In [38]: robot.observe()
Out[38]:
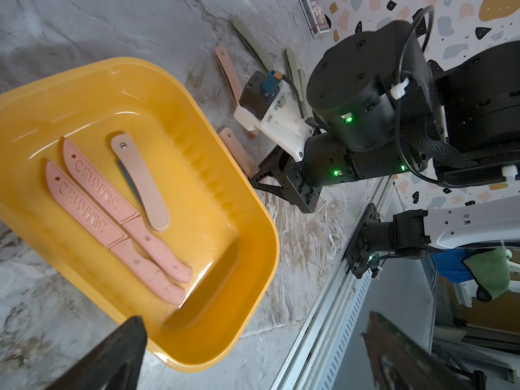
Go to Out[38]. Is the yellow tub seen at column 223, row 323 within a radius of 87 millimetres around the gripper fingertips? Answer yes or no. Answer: no
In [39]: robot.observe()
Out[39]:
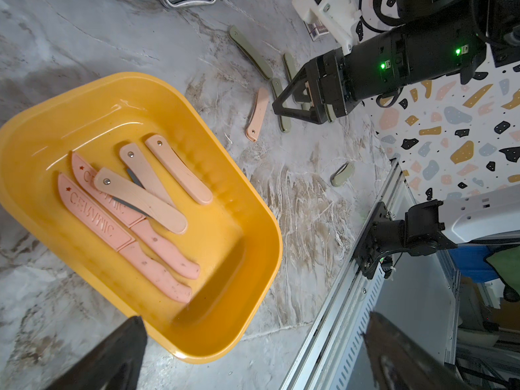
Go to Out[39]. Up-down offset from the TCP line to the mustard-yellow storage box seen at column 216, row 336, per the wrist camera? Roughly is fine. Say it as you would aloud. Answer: down one hundred twenty-two millimetres
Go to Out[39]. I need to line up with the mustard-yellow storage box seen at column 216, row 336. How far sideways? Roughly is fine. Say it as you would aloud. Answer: left thirty-eight millimetres
